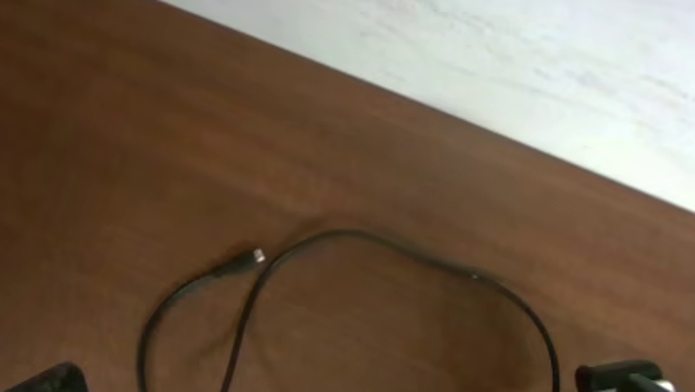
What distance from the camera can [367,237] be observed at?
1.595ft

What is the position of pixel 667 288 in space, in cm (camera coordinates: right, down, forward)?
(29.7, 8.6, 49.1)

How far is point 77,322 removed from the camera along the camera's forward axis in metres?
0.445

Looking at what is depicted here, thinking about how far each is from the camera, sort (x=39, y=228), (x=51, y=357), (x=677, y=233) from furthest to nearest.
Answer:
(x=677, y=233) > (x=39, y=228) > (x=51, y=357)

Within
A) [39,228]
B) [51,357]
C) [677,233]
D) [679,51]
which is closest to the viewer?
[679,51]

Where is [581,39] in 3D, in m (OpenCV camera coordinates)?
(0.166, -0.111, 0.381)

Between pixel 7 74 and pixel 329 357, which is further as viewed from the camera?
pixel 7 74

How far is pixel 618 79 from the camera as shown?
40.0 cm

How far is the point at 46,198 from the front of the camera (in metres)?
0.478

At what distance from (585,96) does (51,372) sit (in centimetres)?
43.5

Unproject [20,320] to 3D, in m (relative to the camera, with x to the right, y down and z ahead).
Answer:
(-0.264, 0.101, 0.442)

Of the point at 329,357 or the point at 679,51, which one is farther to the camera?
the point at 329,357

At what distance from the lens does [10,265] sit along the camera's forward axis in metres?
0.456

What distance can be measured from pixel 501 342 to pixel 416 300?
8.2 centimetres

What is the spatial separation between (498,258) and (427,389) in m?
0.132

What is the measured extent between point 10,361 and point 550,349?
44.3 cm

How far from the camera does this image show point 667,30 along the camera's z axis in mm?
345

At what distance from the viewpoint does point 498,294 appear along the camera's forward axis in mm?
479

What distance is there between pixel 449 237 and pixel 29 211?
0.368 meters

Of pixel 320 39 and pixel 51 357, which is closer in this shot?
pixel 51 357

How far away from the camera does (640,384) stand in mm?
89

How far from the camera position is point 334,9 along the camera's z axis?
459 millimetres

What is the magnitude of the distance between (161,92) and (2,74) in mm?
147
